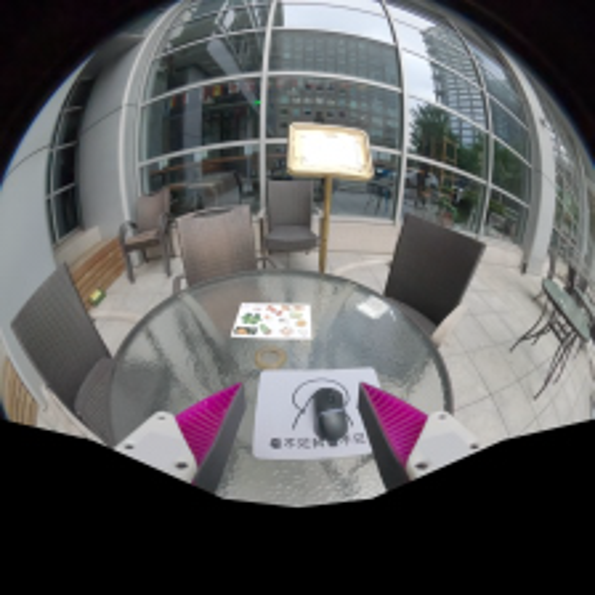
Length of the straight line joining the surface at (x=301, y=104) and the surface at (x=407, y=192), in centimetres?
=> They're about 183 cm apart.
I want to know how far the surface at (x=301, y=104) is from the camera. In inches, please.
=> It's roughly 81 in from the lens.
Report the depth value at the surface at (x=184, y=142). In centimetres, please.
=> I'd say 232 cm.
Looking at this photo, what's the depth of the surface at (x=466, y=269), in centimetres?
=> Looks like 96 cm.
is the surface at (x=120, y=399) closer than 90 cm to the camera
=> yep
